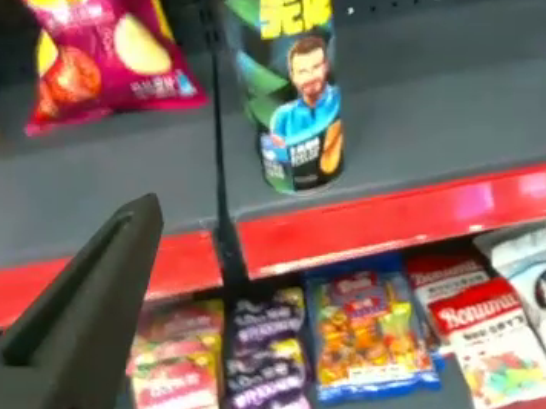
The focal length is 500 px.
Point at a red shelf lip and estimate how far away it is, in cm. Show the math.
Pixel: (296, 241)
Opposite edges: (524, 169), (534, 219)
Size in the image = √((534 - 524)² + (219 - 169)²) = 51 px
Physical size ≈ 3.8 cm
Depth = focal length × physical size / size in the image = 500 × 3.8 / 51 = 37.3 cm
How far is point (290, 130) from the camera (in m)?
0.317
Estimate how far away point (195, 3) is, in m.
0.519
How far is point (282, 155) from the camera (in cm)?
33.1
